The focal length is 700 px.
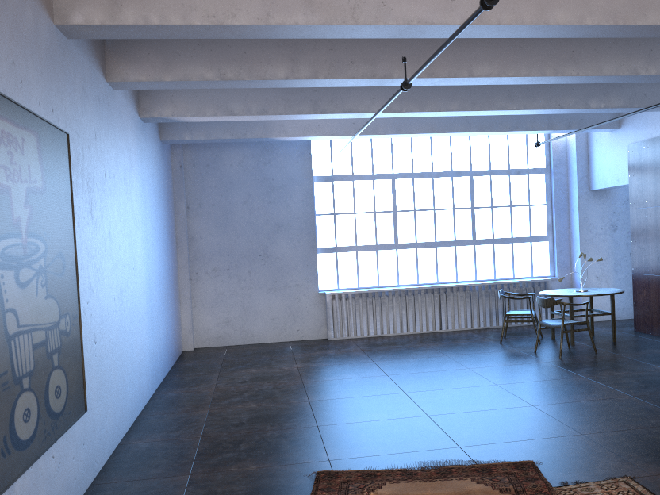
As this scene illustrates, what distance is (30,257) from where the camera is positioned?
14.4ft

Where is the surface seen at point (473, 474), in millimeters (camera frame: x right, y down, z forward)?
(1050, 1657, 5026)

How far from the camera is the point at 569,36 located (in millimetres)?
6085

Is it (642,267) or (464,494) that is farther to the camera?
(642,267)

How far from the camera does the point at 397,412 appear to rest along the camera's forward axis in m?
7.13

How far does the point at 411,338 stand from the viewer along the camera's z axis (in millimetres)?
12321

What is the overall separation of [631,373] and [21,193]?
7014 millimetres

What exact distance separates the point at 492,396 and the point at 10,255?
5.24 meters

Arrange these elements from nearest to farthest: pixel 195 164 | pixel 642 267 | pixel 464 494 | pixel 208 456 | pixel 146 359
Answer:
pixel 464 494 < pixel 208 456 < pixel 146 359 < pixel 642 267 < pixel 195 164

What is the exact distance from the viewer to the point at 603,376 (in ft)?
26.9

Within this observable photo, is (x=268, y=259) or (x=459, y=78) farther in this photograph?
(x=268, y=259)

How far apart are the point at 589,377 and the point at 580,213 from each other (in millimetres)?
5560

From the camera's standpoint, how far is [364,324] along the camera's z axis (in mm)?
12783

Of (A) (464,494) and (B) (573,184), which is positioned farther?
(B) (573,184)

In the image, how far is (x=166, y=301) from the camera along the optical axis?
10688 mm

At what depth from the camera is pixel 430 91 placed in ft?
31.2

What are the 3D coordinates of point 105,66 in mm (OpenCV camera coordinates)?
(-2205, -1785, 7137)

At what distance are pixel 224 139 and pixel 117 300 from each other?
4.77 metres

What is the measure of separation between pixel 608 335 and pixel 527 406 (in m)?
5.04

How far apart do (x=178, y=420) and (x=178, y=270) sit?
534 cm

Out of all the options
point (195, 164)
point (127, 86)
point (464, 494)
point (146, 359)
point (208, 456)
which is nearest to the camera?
point (464, 494)

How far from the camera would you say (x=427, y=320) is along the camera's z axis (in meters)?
12.9

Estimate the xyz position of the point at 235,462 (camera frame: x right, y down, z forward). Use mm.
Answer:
(-771, 1776, 5807)
